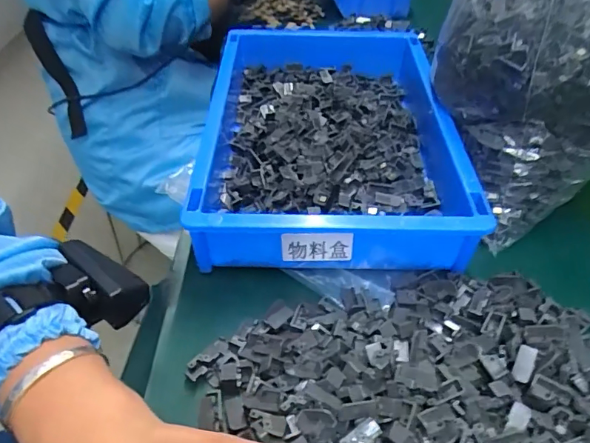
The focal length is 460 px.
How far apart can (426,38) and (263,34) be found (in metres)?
0.247

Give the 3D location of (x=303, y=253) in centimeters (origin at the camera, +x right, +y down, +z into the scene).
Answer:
(0.6, 2.4, 33.8)

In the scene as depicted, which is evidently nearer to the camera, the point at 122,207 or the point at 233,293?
the point at 233,293

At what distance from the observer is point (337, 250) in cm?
33.5

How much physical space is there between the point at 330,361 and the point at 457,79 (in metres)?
0.240

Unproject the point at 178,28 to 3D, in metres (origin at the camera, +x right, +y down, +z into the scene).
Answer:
(-0.154, -0.256, 0.615)

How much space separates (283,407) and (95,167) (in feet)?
2.108

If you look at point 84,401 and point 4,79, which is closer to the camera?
point 84,401

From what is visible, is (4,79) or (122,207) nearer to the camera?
(122,207)

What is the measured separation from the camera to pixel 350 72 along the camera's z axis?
0.530 meters

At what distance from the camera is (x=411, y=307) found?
12.94 inches

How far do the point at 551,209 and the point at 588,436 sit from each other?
186mm

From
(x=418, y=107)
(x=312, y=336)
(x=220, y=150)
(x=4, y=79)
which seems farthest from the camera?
(x=4, y=79)

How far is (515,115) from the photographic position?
0.346 metres

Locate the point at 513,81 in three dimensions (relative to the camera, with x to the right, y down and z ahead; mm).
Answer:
(155, -99, 327)

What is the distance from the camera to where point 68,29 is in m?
0.690

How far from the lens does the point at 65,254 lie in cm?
31.9

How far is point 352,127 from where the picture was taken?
1.434ft

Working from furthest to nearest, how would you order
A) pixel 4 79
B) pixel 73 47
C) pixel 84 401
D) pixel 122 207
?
pixel 4 79 > pixel 122 207 > pixel 73 47 > pixel 84 401

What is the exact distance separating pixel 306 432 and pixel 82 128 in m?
0.663

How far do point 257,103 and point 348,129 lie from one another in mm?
110

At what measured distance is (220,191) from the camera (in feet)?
1.287

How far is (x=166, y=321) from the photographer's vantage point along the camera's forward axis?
1.090 ft
